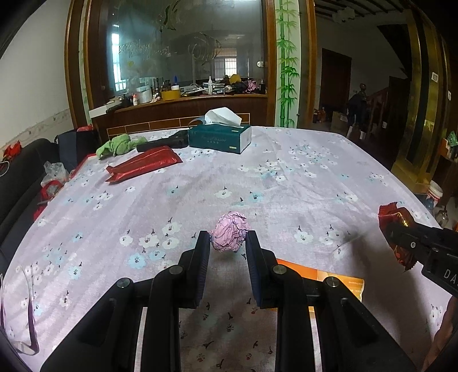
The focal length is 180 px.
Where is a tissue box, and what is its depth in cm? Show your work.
Location: (218, 137)
Opposite edges: (219, 150), (220, 124)
Span in the image = sqrt((220 - 219)^2 + (150 - 124)^2) = 26 px
Physical span: about 6.4 cm
Distance = focal length * physical span / span in the image = 180 * 6.4 / 26 = 44.3 cm
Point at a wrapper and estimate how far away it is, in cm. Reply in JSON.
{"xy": [158, 158], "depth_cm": 36.9}
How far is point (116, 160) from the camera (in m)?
0.41
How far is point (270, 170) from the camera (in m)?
0.34
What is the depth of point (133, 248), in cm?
19.2
